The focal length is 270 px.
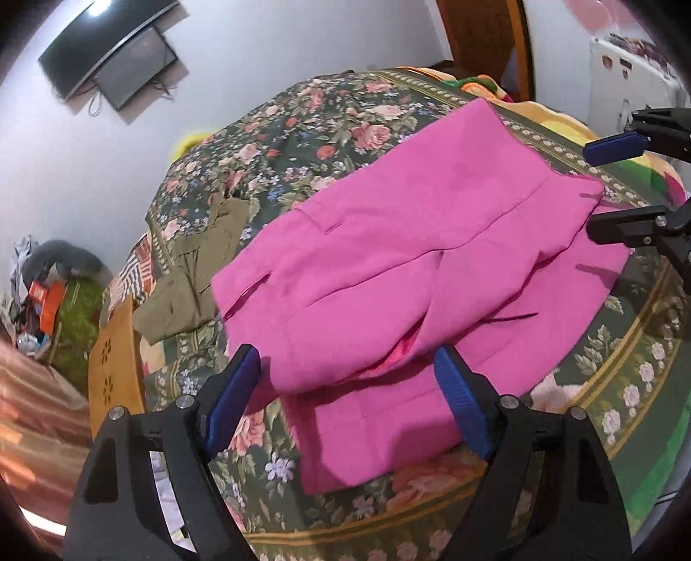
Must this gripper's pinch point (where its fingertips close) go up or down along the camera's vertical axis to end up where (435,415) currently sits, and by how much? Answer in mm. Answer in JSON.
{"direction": "down", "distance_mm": 27}

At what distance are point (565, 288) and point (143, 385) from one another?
2.193 feet

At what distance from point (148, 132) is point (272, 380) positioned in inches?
61.06

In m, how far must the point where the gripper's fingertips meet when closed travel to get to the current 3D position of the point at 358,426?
0.041

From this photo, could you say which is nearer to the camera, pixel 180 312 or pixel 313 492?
pixel 313 492

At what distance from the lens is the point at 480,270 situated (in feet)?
0.438

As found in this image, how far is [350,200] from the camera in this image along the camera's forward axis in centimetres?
19.3

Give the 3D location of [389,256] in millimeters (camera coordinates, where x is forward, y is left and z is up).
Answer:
(158, -25, 13)

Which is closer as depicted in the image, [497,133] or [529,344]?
[529,344]

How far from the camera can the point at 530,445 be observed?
0.046 metres

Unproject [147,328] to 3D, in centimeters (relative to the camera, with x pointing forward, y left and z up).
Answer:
(37.8, 36.3, -9.2)

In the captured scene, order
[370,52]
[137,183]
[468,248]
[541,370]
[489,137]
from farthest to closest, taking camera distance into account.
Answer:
[370,52], [137,183], [489,137], [468,248], [541,370]

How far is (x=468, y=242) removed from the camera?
0.158 meters

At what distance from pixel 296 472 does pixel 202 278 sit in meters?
0.395

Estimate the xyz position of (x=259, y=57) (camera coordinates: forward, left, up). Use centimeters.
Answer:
(104.8, 49.3, 124.6)

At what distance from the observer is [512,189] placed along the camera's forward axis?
179 mm

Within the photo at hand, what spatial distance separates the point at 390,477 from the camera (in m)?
0.101

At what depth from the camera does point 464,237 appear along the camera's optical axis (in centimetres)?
16.1

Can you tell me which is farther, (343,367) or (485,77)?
(485,77)

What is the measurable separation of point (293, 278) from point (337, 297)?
3.9 cm

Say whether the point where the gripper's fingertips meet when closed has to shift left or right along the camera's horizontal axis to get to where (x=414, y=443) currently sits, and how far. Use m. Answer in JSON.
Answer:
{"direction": "right", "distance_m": 0.031}

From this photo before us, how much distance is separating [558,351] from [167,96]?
1641mm

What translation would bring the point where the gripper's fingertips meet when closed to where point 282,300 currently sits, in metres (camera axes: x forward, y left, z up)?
(0.027, 0.039, 0.021)

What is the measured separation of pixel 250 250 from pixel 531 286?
20.3 cm

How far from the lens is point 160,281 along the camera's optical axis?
1.523 feet

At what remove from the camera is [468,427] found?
69 millimetres

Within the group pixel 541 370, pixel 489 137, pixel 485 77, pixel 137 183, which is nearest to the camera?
pixel 541 370
